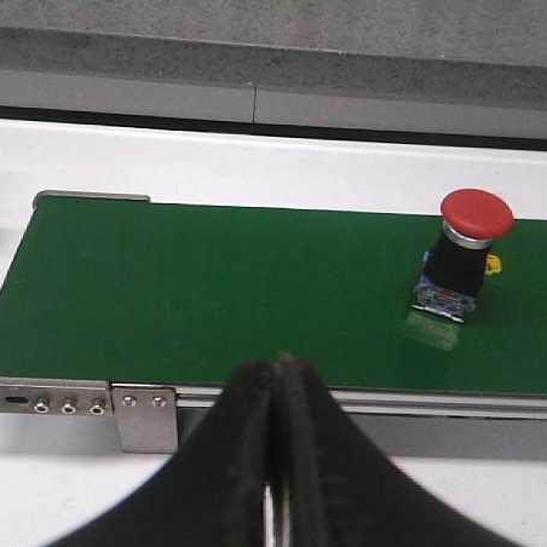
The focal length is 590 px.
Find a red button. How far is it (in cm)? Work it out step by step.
Position in the image: (478, 214)
Edge pixels: (442, 214), (511, 214)
Span in pixels = 511 − 442 = 69 px
Physical span ≈ 3.7 cm
Distance from the camera = focal length × physical span / span in pixels = 590 × 3.7 / 69 = 31.6 cm
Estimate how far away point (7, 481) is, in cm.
34.2
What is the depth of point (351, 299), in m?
0.37
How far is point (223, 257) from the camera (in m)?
0.39
